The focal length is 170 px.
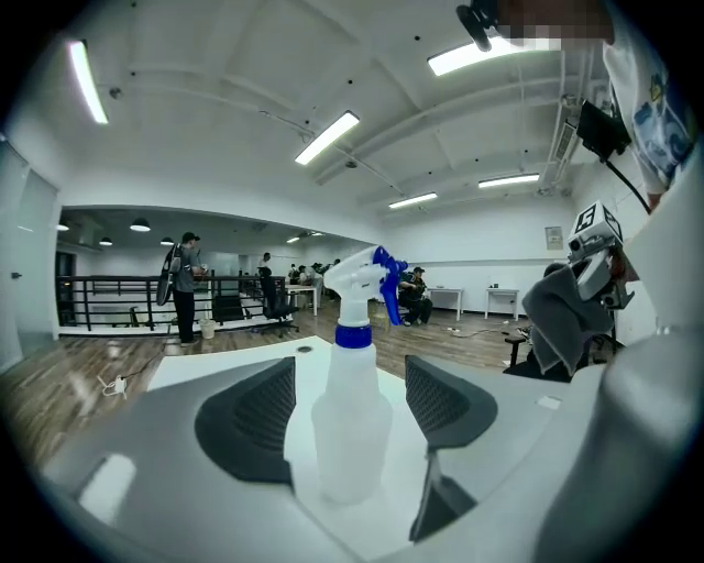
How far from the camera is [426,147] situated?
242.3 centimetres

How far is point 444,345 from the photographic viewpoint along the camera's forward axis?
6.918ft

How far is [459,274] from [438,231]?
1305mm

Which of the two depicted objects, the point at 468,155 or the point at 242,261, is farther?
the point at 242,261

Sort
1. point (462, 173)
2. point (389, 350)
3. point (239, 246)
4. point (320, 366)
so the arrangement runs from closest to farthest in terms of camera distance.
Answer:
point (320, 366)
point (389, 350)
point (462, 173)
point (239, 246)

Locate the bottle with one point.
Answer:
[350, 428]

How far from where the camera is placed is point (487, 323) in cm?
285.0

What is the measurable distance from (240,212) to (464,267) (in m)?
5.235

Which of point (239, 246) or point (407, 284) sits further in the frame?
point (239, 246)

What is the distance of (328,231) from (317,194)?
96.5 cm

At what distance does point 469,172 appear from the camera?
2.601 metres

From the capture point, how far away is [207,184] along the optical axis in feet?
6.825

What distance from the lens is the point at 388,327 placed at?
2.955 metres

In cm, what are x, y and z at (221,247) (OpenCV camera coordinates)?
(-454.5, -108.2, 494.9)

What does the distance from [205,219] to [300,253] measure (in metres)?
3.610

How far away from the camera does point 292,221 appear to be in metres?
3.345

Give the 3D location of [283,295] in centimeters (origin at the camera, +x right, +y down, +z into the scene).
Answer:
(-138.8, 34.3, 327.0)

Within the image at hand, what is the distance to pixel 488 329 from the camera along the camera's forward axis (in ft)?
8.300
